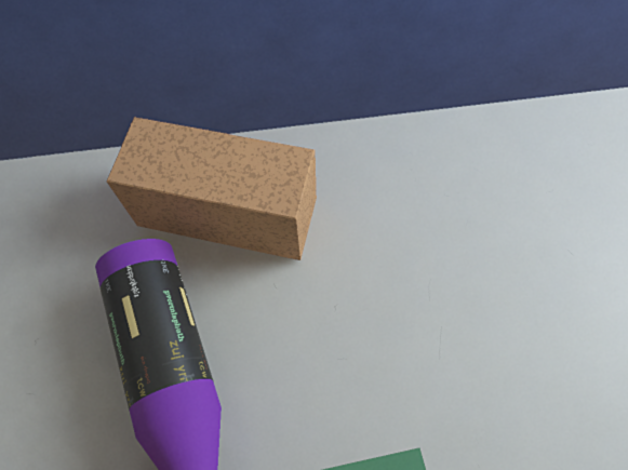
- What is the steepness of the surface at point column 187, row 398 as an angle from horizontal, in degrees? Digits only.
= 28
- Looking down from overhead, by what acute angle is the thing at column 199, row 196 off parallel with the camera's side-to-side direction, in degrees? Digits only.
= 13
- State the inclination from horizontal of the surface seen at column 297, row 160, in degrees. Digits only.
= 0
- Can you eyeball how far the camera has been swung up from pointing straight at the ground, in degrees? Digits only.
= 24
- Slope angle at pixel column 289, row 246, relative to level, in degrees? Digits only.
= 90
